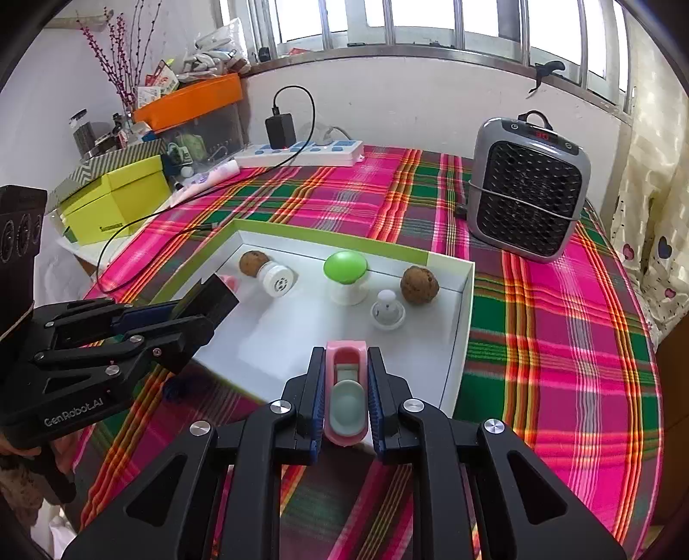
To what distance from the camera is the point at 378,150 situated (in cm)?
45.4

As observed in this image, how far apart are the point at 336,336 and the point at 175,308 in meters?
0.115

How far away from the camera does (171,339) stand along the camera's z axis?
0.115 meters

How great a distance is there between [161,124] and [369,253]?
587 millimetres

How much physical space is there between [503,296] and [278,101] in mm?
632

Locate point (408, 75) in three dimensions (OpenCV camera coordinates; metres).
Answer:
(0.132, -0.429, 0.392)

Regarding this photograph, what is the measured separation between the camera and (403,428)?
7.3 centimetres

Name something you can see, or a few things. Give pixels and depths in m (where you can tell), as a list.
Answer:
- yellow box (116, 198)
- pale green insert (345, 390): 0.102 m

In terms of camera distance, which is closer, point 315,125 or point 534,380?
point 534,380

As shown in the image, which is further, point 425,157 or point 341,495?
point 425,157

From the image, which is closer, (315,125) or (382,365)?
(382,365)

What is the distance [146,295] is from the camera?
251 millimetres

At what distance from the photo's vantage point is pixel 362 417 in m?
0.099

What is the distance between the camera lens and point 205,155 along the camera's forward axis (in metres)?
0.497

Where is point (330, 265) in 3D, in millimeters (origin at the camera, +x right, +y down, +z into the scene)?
(-9, -18, 201)

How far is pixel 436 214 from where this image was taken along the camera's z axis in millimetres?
288

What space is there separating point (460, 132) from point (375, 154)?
0.199 meters

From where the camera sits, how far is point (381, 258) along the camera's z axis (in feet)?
0.722
